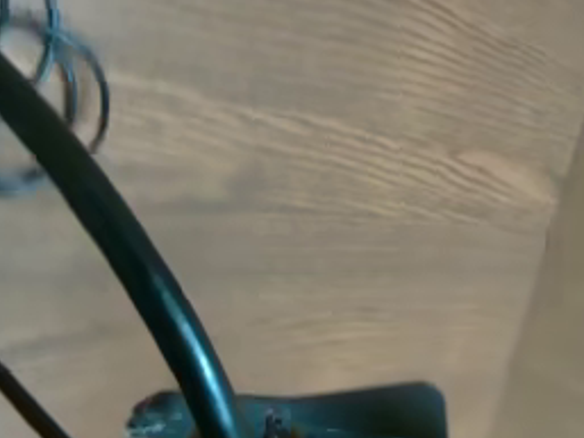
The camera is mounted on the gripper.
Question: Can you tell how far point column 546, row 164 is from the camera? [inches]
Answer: ~34.4 inches

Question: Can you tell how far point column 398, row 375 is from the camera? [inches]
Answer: ~30.4 inches

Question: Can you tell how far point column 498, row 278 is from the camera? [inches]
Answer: ~34.1 inches

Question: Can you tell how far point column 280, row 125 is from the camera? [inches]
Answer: ~21.7 inches

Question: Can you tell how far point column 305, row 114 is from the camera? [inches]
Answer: ~22.3 inches

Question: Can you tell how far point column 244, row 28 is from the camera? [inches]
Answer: ~19.7 inches

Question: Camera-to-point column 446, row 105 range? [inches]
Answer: ~27.3 inches

